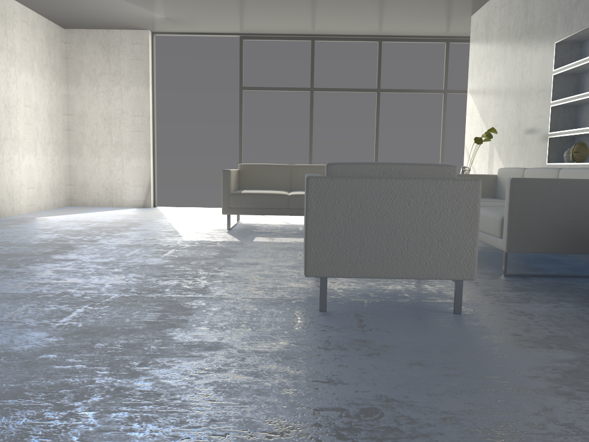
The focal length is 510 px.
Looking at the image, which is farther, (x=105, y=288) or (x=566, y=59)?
(x=566, y=59)

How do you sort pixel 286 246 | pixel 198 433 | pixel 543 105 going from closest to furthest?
1. pixel 198 433
2. pixel 286 246
3. pixel 543 105

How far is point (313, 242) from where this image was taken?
2201mm

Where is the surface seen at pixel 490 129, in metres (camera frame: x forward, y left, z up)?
(4.94, -1.90, 0.88)

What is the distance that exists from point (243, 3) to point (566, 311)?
16.3 feet

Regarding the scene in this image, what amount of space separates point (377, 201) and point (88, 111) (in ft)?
20.5

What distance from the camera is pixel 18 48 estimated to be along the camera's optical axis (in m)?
6.03

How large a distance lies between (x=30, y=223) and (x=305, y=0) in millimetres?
3834

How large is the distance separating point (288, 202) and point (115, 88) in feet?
12.3

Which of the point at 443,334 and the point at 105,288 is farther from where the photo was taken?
the point at 105,288

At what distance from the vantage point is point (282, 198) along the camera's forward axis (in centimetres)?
498

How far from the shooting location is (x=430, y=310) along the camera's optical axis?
2.30 metres

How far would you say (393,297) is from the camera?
2.52m

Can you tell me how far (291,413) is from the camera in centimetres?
132

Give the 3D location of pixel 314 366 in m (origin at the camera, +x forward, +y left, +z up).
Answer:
(1.63, -0.06, -0.46)

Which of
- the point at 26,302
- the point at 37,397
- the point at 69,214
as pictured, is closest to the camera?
the point at 37,397

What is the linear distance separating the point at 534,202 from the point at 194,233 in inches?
115

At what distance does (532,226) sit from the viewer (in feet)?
9.75

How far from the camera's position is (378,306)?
235 centimetres

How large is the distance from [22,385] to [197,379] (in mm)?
490

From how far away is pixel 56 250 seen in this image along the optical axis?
12.1 ft

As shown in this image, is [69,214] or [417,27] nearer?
[69,214]

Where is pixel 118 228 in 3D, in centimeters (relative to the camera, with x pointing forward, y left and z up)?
(503, 173, -7)
